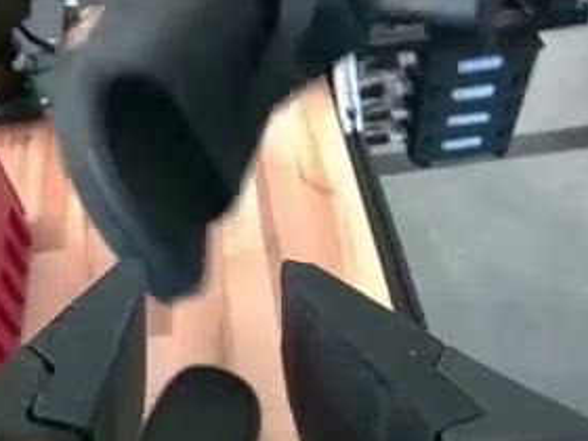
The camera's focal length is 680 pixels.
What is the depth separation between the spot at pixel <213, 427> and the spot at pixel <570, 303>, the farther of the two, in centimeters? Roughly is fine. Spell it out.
One hundred nineteen centimetres
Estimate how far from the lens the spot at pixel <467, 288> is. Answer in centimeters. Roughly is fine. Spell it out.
One hundred seventy-three centimetres
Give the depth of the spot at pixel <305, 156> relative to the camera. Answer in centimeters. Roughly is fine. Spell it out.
Seventy-one centimetres
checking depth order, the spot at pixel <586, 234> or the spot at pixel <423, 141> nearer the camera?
The spot at pixel <423, 141>
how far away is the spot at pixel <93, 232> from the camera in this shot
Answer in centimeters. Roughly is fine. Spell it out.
Sixty-five centimetres
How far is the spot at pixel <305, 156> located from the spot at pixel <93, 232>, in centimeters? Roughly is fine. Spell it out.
Twenty-three centimetres
